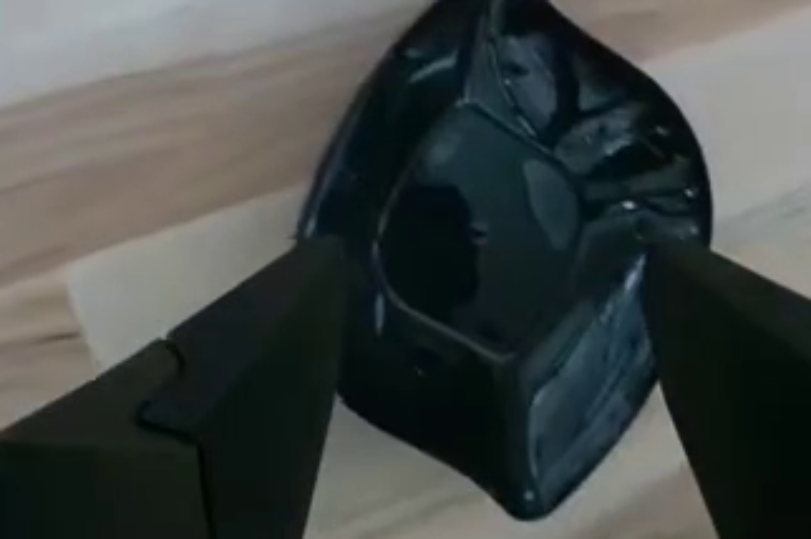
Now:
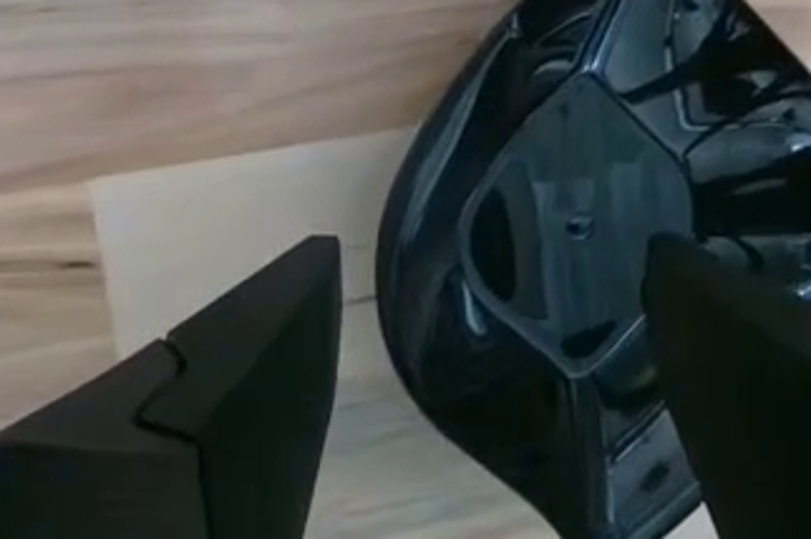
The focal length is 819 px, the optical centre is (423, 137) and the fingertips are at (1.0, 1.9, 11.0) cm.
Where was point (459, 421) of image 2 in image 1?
[387, 412]
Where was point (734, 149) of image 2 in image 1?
[597, 150]
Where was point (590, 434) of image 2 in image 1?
[513, 406]
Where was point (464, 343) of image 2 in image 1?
[386, 346]
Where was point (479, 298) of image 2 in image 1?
[398, 306]
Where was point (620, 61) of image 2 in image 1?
[487, 90]
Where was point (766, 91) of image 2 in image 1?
[611, 98]
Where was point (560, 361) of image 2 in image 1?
[482, 348]
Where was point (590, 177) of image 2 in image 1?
[481, 189]
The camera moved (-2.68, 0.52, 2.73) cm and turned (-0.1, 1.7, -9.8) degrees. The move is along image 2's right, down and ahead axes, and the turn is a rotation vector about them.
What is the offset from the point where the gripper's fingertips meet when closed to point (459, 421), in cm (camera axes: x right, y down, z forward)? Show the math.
Same point in image 1: (387, 412)
Lens distortion: small
Without the rotation = (387, 412) rotated by (0.1, -1.7, 9.8) degrees = (316, 399)
Shift in x = 316 - 459 = -143 px
Pixels from centre = 316 - 423 = -107 px
Depth = (focal length * move right - pixels from centre * move ahead) / shift = (819 * (-2.68) - (-107) * 2.73) / (-143) = (-2194.92 - (-292.11)) / (-143) = -1902.81 / (-143) = 13.3 cm
Right of the camera = (x - centre x) * depth / focal length = (459 - 423) * 13.3 / 819 = 0.6 cm
Down from the camera = (y - centre y) * depth / focal length = (421 - 137) * 13.3 / 819 = 4.6 cm
Offset = (right, down, depth) - fingertips = (0.6, 4.6, 13.3) - (1.0, 1.9, 11.0) = (-0.4, 2.7, 2.3) cm
Would the fingertips close on that exact spot? no
